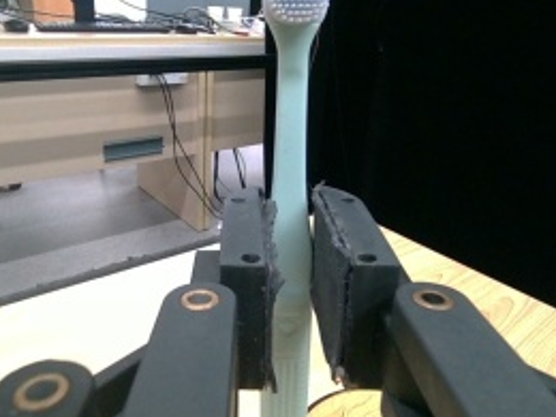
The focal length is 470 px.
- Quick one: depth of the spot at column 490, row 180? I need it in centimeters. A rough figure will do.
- around 119 centimeters
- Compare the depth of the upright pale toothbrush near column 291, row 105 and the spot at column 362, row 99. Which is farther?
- the spot at column 362, row 99
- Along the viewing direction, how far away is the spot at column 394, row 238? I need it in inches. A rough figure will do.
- around 22 inches
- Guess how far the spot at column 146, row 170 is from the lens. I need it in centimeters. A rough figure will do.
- around 198 centimeters
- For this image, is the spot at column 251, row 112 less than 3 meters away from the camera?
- yes
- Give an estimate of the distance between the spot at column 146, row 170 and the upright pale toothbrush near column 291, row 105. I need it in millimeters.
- around 1976 millimeters
